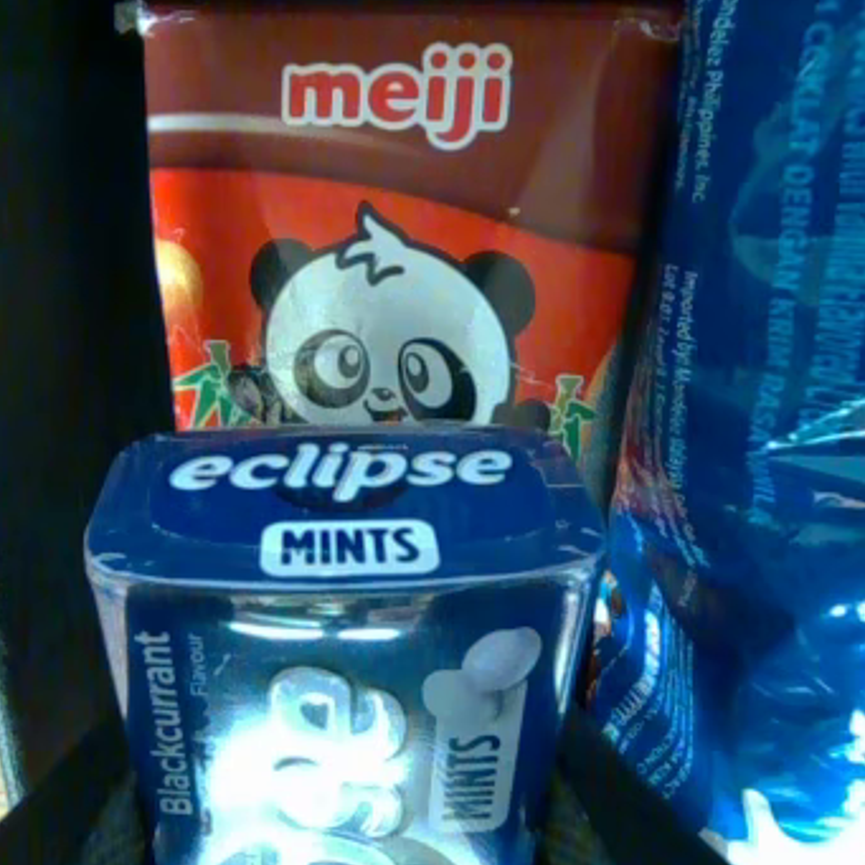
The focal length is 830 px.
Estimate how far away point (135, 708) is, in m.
0.066
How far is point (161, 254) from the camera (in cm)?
9.3
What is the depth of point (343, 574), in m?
0.060
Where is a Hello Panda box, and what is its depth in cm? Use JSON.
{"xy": [402, 143], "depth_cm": 8.2}
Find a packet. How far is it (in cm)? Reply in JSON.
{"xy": [346, 572], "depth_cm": 6.0}
